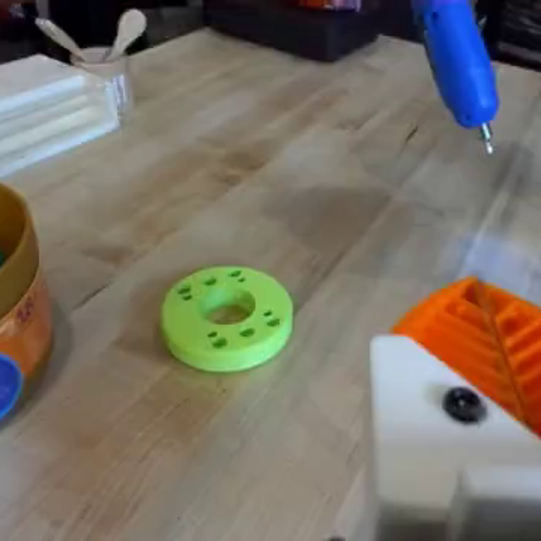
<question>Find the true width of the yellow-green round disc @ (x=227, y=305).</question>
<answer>3.4 inches</answer>
